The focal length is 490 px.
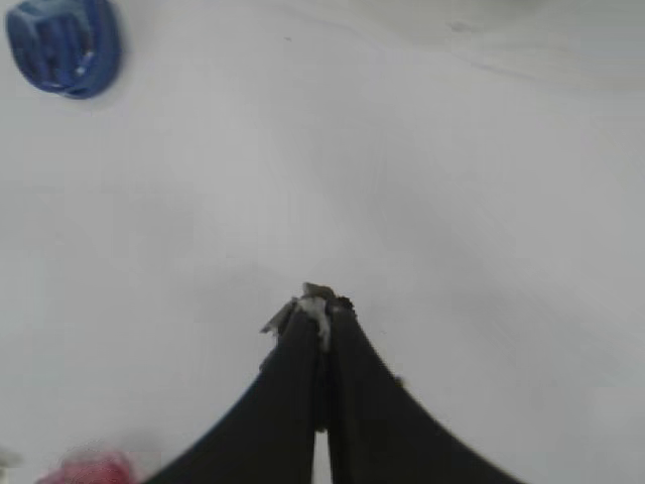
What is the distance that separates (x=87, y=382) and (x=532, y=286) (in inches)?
7.46

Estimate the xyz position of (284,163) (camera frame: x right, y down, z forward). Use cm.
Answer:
(-1.6, -2.4, 20.0)

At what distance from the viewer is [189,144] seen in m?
0.201

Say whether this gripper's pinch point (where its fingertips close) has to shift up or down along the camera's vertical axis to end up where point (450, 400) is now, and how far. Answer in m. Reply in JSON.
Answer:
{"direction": "down", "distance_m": 0.048}

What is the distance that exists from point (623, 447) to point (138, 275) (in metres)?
0.211

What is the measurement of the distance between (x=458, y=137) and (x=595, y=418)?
0.126 metres

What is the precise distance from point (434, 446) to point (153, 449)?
184 millimetres

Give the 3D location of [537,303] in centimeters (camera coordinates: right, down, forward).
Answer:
(8.5, 3.2, 19.8)

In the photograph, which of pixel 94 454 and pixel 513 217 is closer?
pixel 513 217

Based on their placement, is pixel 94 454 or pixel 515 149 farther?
pixel 94 454

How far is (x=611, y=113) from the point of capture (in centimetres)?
18.9

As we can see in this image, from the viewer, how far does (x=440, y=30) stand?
19.1 cm

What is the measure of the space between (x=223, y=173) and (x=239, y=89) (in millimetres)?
34

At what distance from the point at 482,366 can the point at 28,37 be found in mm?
216

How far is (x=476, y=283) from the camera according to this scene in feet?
0.652

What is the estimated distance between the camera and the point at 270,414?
7.6 centimetres

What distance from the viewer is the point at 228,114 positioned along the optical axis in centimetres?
19.9

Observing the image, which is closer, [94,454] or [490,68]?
[490,68]

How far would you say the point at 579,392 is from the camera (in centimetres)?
20.1

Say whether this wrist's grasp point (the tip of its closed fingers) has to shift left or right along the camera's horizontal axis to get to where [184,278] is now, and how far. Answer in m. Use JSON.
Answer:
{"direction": "left", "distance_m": 0.057}

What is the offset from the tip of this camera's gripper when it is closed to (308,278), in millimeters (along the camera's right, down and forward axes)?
(-5, -2, 82)

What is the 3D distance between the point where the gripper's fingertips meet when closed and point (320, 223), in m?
0.083

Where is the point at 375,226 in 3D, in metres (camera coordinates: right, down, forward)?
(0.021, 0.001, 0.199)

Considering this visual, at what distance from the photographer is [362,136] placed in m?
0.196

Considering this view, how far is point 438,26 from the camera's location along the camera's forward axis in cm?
19.1
